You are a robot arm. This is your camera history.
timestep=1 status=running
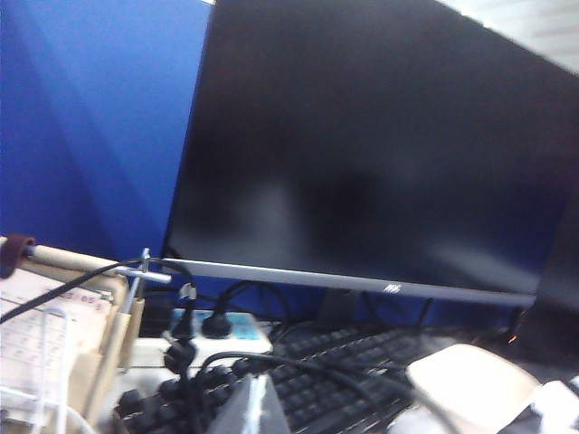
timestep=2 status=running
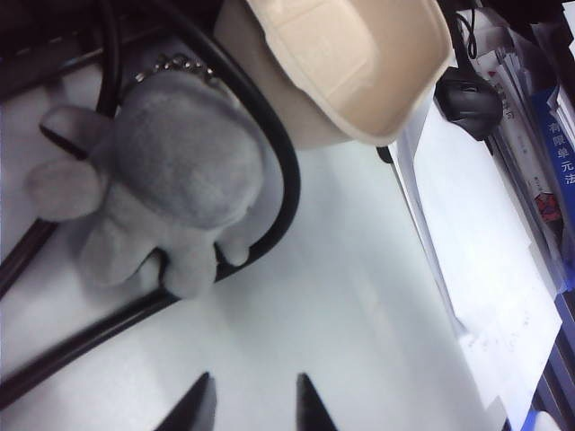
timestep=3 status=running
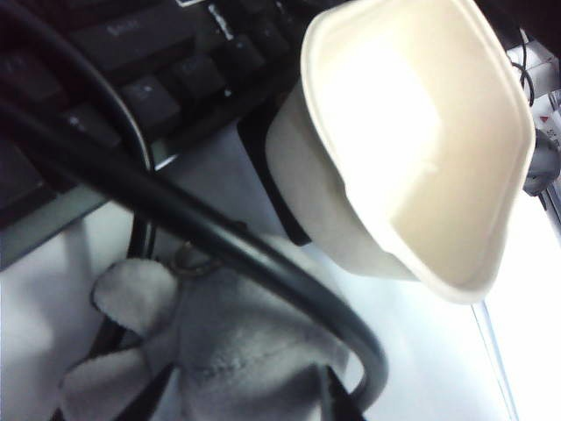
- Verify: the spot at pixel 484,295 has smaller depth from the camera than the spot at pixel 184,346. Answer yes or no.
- No.
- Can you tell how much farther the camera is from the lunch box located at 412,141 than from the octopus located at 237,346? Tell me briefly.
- Roughly 0.150 m farther from the camera.
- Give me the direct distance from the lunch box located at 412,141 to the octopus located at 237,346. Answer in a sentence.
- I'd say 0.186 m.
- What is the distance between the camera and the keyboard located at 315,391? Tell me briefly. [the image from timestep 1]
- Depth: 0.455 m.
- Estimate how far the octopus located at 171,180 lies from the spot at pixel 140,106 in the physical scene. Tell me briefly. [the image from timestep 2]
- Close to 0.025 m.
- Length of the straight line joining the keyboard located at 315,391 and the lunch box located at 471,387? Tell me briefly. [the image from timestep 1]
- 0.167 m or so.
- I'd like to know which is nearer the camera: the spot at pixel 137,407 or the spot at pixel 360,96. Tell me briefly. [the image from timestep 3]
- the spot at pixel 137,407
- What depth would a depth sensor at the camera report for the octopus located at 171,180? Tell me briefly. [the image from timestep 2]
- Somewhere near 0.128 m.
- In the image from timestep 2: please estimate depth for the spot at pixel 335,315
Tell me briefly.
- 0.248 m.
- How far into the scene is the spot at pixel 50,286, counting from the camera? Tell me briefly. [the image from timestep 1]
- Estimated at 0.355 m.
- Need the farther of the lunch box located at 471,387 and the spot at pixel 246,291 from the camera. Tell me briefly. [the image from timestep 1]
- The spot at pixel 246,291.
